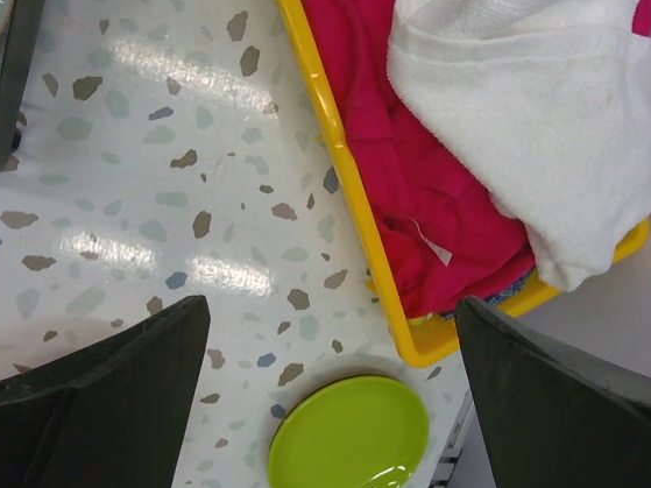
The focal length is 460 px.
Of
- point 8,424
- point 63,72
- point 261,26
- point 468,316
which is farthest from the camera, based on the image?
point 261,26

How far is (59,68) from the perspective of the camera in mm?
284

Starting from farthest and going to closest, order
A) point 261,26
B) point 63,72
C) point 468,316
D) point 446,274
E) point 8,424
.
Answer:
point 446,274, point 261,26, point 63,72, point 468,316, point 8,424

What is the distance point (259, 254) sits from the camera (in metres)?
0.354

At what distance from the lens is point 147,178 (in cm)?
31.6

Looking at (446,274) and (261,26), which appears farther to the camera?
(446,274)

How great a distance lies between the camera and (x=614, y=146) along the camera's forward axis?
298mm

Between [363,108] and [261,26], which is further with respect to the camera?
[261,26]

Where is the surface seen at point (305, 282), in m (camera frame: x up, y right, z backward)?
(-0.031, -0.016, -0.372)

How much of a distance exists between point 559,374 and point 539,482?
0.081 feet

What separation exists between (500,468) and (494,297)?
267mm

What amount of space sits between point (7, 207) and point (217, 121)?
145 mm

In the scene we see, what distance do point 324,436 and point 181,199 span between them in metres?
0.236

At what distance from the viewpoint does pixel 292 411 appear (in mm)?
370

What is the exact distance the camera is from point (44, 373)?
0.083 m

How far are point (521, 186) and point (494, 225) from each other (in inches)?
2.32

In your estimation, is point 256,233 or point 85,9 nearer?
point 85,9

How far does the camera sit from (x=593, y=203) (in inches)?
12.11

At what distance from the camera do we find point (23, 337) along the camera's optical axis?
0.317m

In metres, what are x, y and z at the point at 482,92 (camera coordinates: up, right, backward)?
(0.090, 0.093, -0.270)

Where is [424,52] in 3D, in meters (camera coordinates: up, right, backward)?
(0.103, 0.054, -0.246)

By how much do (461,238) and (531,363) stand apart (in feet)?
0.852

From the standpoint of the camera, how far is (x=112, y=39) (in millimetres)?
289
